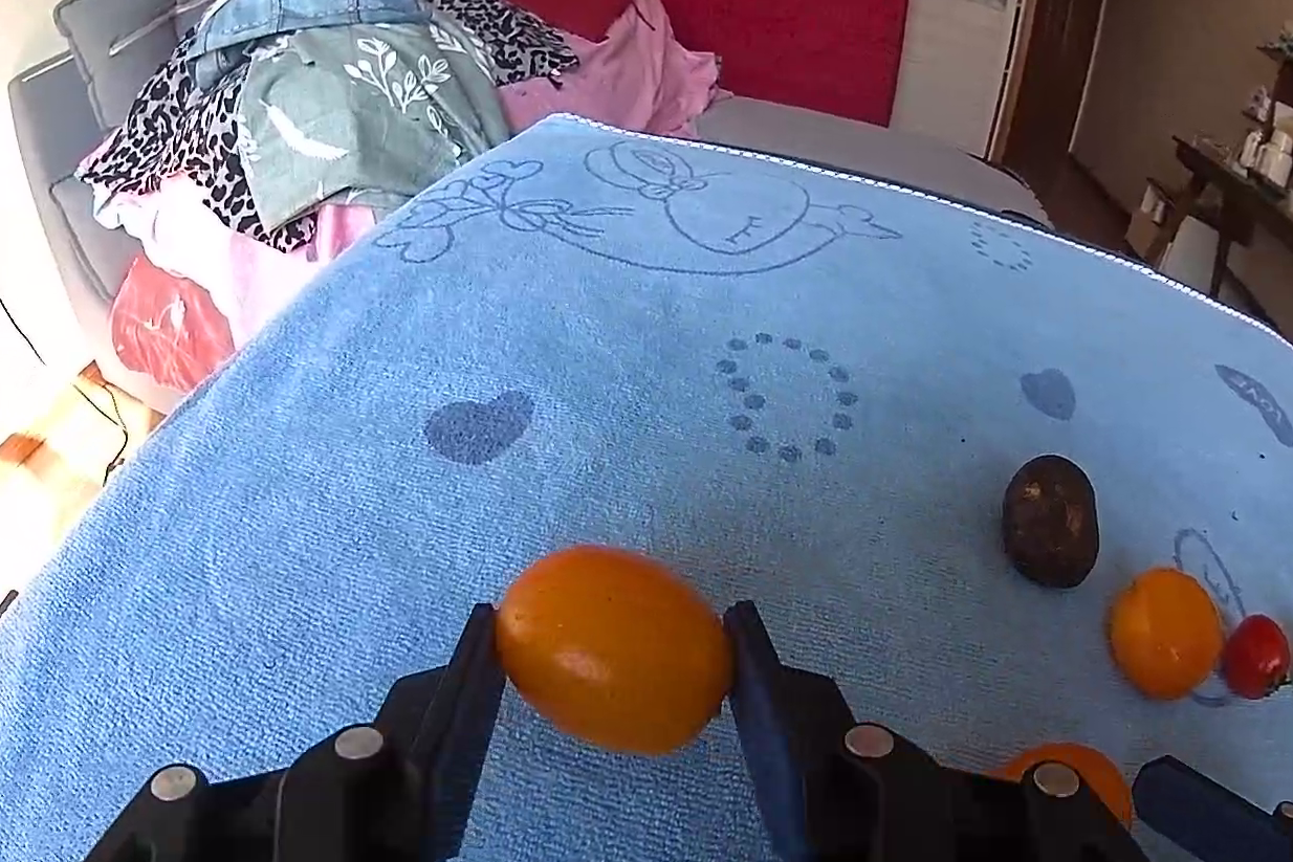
If the dark brown round fruit at pixel [1048, 526] were nudged slightly leftward in the image, would it get farther sideways from the orange at pixel [617, 649]?

no

In the camera's image, would moving the dark brown round fruit at pixel [1048, 526] straight to the left head it toward the orange at pixel [617, 649]?

yes

With equal real widths, which would appear narrower in the image: the dark brown round fruit at pixel [1048, 526] or the orange at pixel [617, 649]?

the dark brown round fruit

Which of the dark brown round fruit at pixel [1048, 526] or the orange at pixel [617, 649] could the wrist camera touch with a shorter straight move?

the orange

